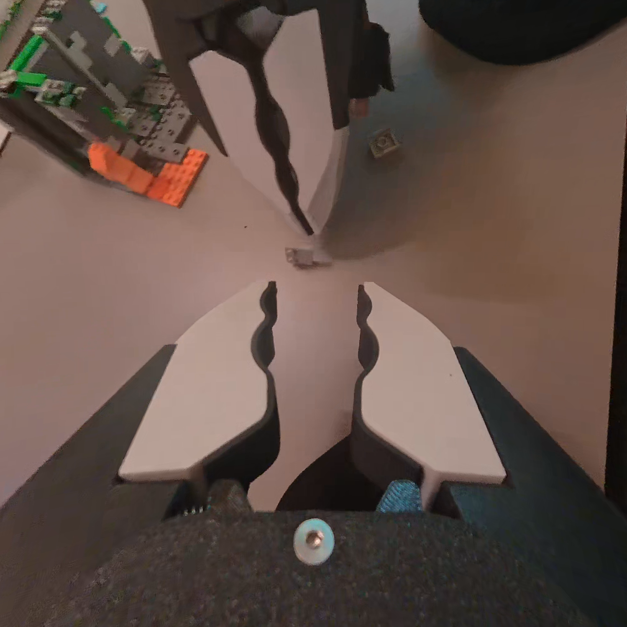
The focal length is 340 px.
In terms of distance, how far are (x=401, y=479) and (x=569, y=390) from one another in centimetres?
12.5

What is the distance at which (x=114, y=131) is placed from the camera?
241 mm

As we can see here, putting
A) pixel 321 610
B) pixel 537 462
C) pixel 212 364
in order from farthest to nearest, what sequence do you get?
1. pixel 212 364
2. pixel 537 462
3. pixel 321 610

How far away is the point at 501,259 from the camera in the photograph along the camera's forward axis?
0.565 ft

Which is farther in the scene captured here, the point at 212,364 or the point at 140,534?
the point at 212,364

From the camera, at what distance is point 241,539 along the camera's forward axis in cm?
5.0

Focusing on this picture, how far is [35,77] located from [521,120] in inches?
12.04

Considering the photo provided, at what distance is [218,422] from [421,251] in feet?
0.499

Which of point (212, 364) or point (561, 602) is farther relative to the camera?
point (212, 364)

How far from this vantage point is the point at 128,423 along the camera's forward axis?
0.071m

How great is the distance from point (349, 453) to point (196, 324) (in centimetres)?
9.8

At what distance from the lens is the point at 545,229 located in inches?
6.68

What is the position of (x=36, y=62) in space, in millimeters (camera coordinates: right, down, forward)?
(-197, -179, 243)

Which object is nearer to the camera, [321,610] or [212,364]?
[321,610]

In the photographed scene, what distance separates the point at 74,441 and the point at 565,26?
0.289m

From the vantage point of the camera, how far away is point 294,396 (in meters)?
0.185

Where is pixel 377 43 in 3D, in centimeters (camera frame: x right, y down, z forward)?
(3.0, -12.6, 15.6)

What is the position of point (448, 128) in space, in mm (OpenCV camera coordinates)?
(83, -113, 204)

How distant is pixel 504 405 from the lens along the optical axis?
0.249 feet

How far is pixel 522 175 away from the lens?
18.1 centimetres

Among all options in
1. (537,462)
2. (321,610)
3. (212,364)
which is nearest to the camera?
(321,610)

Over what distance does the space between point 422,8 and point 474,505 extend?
0.304 metres

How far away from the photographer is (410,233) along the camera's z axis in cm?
19.2
